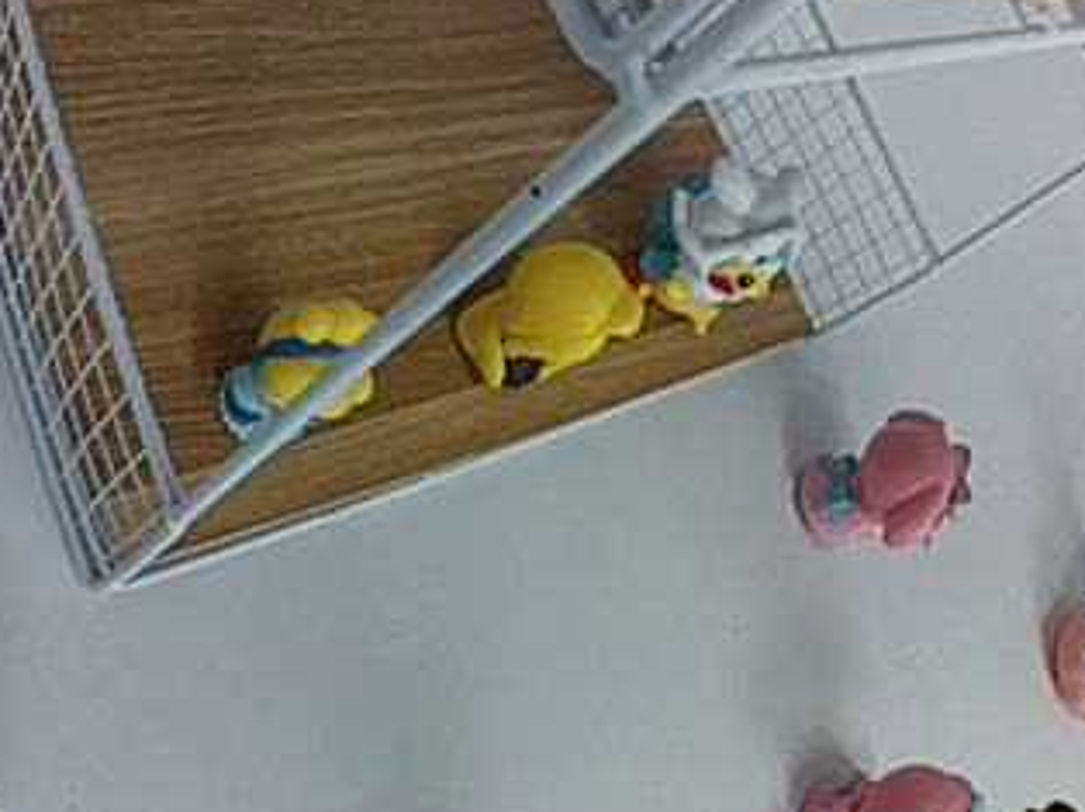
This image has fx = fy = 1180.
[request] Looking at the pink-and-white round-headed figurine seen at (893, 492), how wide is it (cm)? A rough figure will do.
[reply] 4
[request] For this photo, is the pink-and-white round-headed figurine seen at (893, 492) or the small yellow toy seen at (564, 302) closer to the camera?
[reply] small yellow toy
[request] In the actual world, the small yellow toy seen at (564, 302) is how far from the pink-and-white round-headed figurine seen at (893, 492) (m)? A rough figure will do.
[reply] 0.16
